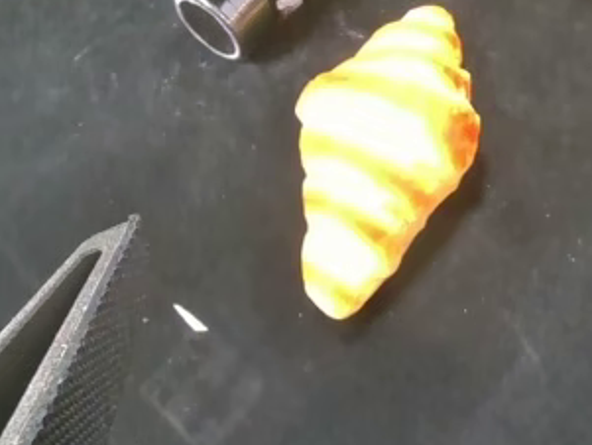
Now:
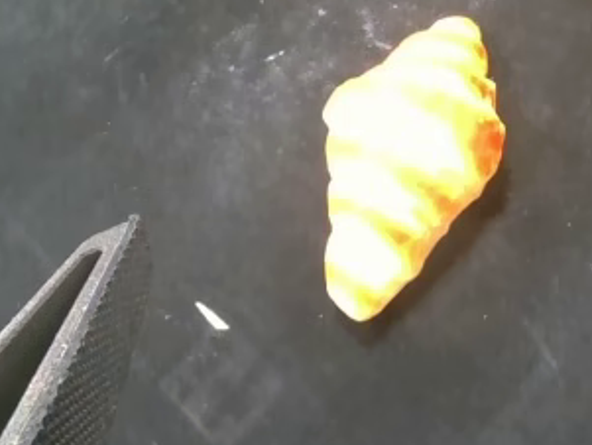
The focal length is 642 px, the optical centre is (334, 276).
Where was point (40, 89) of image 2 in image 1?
[9, 91]
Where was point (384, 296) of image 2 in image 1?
[362, 293]
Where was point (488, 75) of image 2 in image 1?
[462, 65]
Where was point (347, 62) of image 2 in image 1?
[319, 53]
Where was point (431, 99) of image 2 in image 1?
[403, 91]
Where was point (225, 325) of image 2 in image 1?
[203, 327]
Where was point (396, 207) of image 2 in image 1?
[371, 203]
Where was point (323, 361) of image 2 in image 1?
[303, 360]
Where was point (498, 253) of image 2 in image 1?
[477, 245]
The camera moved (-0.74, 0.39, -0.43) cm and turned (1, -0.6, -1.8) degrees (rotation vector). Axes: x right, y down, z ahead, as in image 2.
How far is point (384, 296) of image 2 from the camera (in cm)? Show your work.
Same point in image 1: (362, 293)
Lens distortion: small
Corrected for the turn = (362, 293) rotated by (-1, 0.6, 1.8) degrees = (368, 305)
Parallax in x = 368 - 384 = -16 px
Pixels from centre = 368 - 334 = 34 px
Depth = (focal length * move right - pixels from centre * move ahead) / parallax = (642 * (-0.74) - 34 * (-0.43)) / (-16) = (-475.08 - (-14.62)) / (-16) = -460.46 / (-16) = 28.8 cm
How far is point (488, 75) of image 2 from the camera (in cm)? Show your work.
Same point in image 1: (462, 65)
Lens distortion: small
Corrected for the turn = (462, 65) rotated by (-1, 0.6, 1.8) degrees = (475, 81)
Parallax in x = 475 - 488 = -13 px
Pixels from centre = 475 - 334 = 141 px
Depth = (focal length * move right - pixels from centre * move ahead) / parallax = (642 * (-0.74) - 141 * (-0.43)) / (-13) = (-475.08 - (-60.63)) / (-13) = -414.45 / (-13) = 31.9 cm
